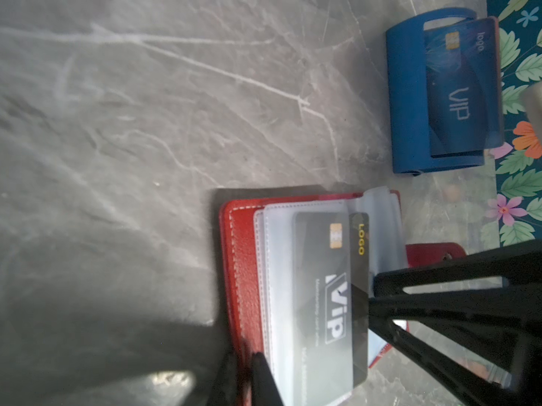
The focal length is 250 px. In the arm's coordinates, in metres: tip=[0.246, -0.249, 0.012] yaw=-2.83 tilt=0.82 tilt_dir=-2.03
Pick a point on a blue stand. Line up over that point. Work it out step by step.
Blue stand: at (414, 136)
Spot straight below the gripper: (234, 362)
Offset right in the picture: about 0.155 m
Offset up in the picture: about 0.121 m
Picture right, in the arm's axes = (cos(yaw), sin(yaw)) = (cos(-2.83), sin(-2.83)) = (-0.952, -0.307)
Picture up, in the arm's axes = (-sin(yaw), cos(yaw)) = (0.307, -0.952)
Move = offset right * picture right + offset up * picture up = 0.155 * (-0.952, -0.307) + 0.121 * (0.307, -0.952) = (-0.110, -0.163) m
New position = tip + move = (0.246, -0.249) + (-0.110, -0.163) = (0.136, -0.412) m
Length of the move = sqrt((-0.110)^2 + (-0.163)^2) = 0.197 m
Lined up before moving (within 0.02 m)? 0.197 >= 0.02, so no
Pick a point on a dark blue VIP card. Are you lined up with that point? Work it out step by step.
Dark blue VIP card: at (461, 45)
Spot straight below the gripper: (234, 362)
Offset right in the picture: about 0.168 m
Offset up in the picture: about 0.179 m
Picture right, in the arm's axes = (cos(yaw), sin(yaw)) = (cos(-2.83), sin(-2.83)) = (-0.952, -0.307)
Picture up, in the arm's axes = (-sin(yaw), cos(yaw)) = (0.307, -0.952)
Move = offset right * picture right + offset up * picture up = 0.168 * (-0.952, -0.307) + 0.179 * (0.307, -0.952) = (-0.105, -0.222) m
New position = tip + move = (0.246, -0.249) + (-0.105, -0.222) = (0.141, -0.471) m
Length of the move = sqrt((-0.105)^2 + (-0.222)^2) = 0.246 m
Lined up (within 0.02 m)? 0.246 >= 0.02, so no
